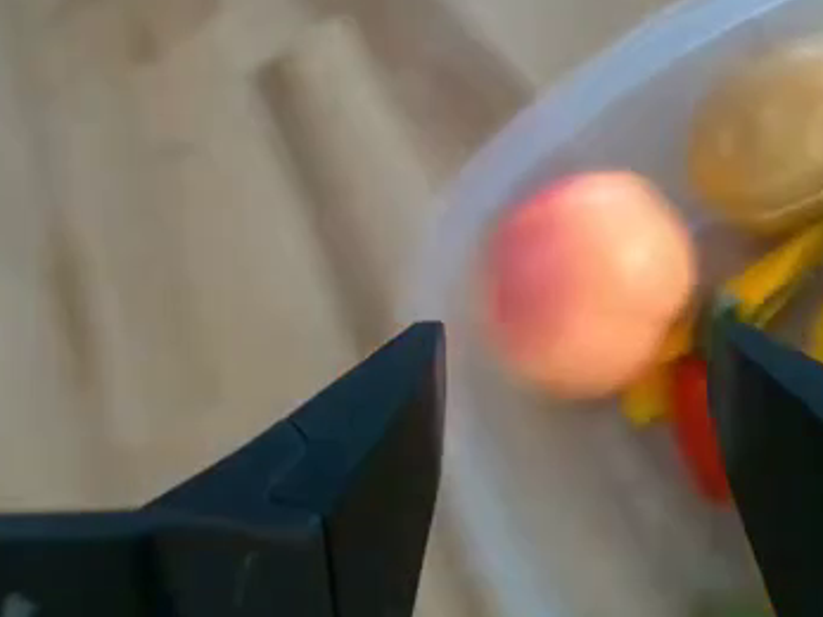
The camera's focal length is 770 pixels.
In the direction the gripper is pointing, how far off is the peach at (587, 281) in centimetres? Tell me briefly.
6.0 centimeters or so.

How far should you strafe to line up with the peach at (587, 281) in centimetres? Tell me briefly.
0.7 centimeters to the right.

